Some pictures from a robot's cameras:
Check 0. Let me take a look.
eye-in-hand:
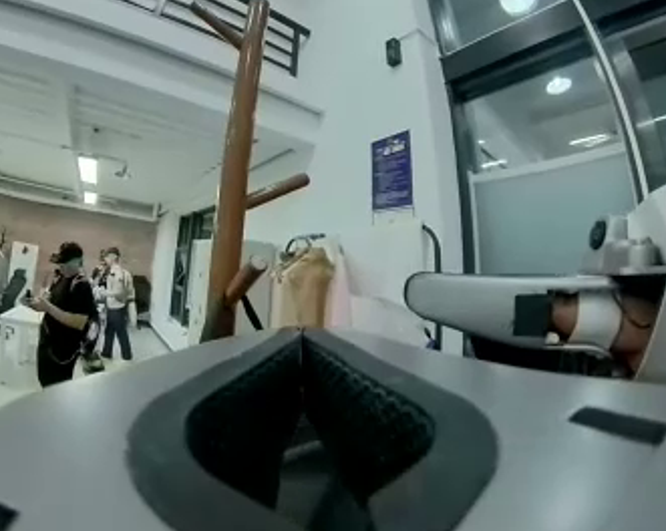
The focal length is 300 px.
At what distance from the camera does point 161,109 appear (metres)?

1.63

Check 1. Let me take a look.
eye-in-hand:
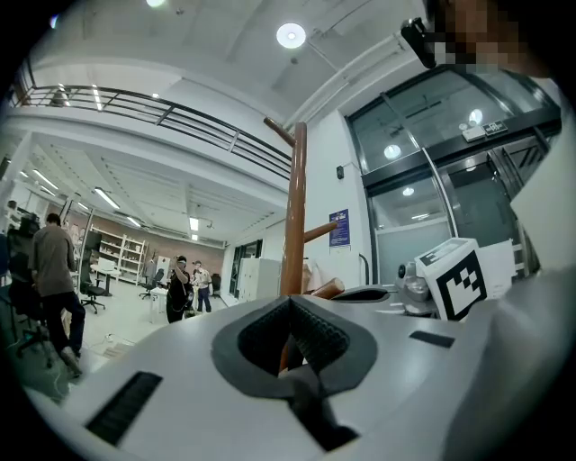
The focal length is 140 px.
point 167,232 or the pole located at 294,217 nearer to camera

pole located at 294,217

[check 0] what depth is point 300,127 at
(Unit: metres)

2.17

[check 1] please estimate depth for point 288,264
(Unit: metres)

0.22

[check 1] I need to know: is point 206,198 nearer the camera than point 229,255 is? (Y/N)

Y

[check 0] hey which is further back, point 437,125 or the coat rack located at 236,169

point 437,125

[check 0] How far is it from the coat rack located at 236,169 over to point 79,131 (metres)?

3.28

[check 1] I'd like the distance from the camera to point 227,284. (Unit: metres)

5.39

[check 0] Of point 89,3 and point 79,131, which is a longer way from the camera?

point 79,131

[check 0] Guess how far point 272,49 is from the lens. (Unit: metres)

2.17

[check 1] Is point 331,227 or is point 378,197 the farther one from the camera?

point 378,197

